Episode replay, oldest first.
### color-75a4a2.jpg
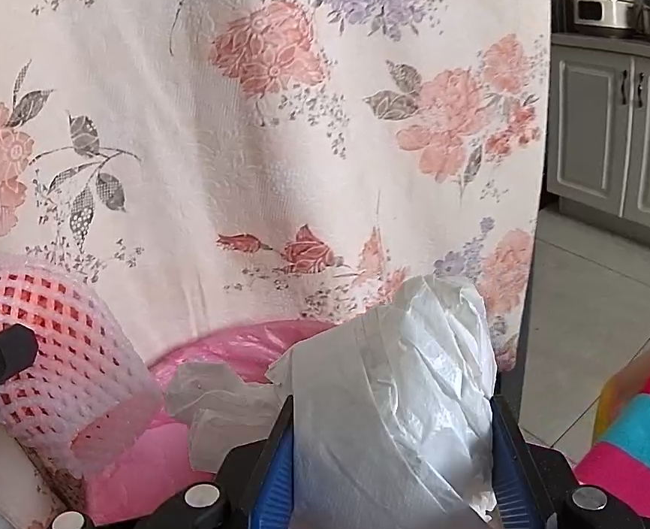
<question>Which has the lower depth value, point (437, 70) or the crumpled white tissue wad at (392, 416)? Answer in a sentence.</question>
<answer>The crumpled white tissue wad at (392, 416) is closest.</answer>
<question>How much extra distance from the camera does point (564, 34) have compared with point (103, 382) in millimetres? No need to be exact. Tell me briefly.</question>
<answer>1258 mm farther.</answer>
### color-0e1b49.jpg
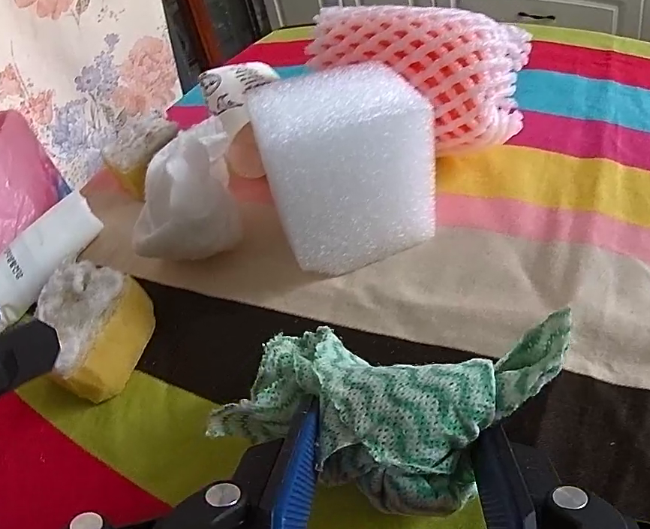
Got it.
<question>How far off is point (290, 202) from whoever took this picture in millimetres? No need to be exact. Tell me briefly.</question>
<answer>161 mm.</answer>
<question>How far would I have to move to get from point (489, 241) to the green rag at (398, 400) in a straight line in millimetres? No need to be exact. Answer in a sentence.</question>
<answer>It's about 108 mm.</answer>
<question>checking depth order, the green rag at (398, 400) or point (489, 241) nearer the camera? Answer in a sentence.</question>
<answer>The green rag at (398, 400) is in front.</answer>
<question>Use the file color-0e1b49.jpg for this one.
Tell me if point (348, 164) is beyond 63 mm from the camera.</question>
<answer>Yes</answer>
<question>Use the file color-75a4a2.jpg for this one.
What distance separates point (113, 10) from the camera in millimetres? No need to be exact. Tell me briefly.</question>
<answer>255 mm, roughly.</answer>
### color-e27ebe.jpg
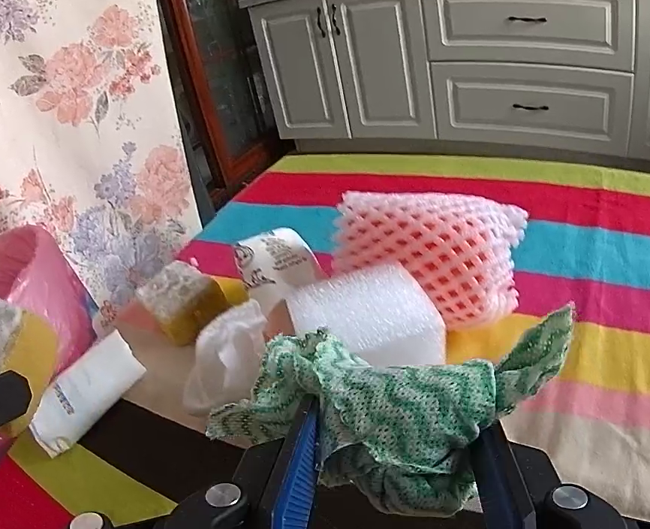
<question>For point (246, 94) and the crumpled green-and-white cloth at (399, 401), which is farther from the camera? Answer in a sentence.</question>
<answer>Point (246, 94) is farther.</answer>
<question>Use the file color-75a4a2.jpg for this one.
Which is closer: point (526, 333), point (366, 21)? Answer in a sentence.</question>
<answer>Point (366, 21) is closest.</answer>
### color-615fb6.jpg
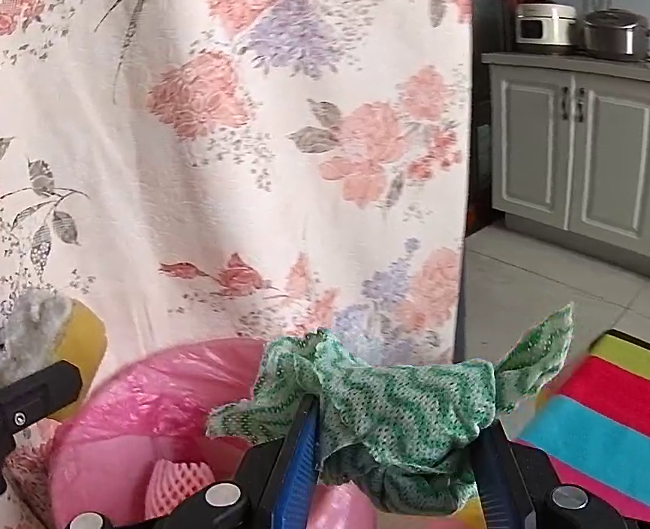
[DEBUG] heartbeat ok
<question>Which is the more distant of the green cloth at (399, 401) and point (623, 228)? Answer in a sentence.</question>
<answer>Point (623, 228) is more distant.</answer>
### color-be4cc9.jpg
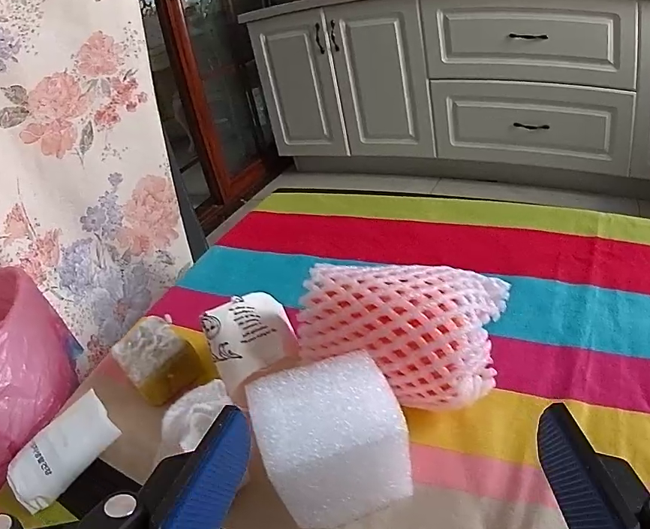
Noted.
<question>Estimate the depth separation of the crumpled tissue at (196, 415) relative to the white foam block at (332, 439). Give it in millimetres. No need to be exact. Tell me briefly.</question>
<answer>Something like 44 mm.</answer>
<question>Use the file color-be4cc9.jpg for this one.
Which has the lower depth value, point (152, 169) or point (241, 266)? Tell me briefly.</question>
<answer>Point (241, 266).</answer>
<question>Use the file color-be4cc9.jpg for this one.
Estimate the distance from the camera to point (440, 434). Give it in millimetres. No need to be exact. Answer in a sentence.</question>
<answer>It's roughly 234 mm from the lens.</answer>
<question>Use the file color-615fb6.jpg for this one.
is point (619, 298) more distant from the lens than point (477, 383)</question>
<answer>Yes</answer>
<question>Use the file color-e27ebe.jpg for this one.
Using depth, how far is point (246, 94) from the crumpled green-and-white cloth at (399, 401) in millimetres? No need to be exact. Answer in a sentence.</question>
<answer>My estimate is 2310 mm.</answer>
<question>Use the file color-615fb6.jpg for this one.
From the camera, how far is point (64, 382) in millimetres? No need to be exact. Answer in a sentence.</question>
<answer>It's roughly 171 mm from the lens.</answer>
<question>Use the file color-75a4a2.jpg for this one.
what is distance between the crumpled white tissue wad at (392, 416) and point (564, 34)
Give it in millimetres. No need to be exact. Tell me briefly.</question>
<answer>About 1853 mm, straight-line.</answer>
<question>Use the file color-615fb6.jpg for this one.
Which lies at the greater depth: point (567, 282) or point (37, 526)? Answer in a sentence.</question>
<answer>Point (567, 282) is deeper.</answer>
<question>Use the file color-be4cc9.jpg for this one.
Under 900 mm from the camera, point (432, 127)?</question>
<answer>No</answer>
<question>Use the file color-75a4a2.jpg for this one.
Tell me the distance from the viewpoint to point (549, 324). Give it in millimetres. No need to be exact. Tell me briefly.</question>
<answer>Around 1284 mm.</answer>
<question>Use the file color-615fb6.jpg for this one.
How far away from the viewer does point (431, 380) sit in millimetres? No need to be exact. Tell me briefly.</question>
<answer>105 mm.</answer>
